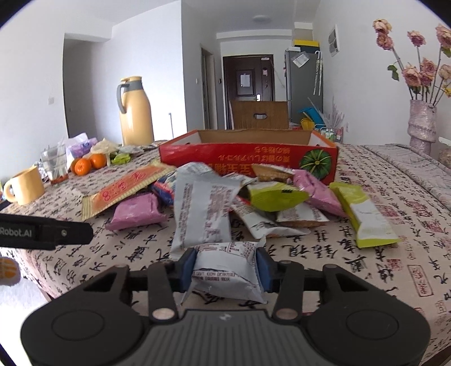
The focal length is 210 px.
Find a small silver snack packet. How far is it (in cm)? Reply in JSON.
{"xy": [225, 270], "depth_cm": 11.6}
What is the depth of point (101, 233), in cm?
23.6
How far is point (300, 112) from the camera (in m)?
2.745
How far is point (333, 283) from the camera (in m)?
0.070
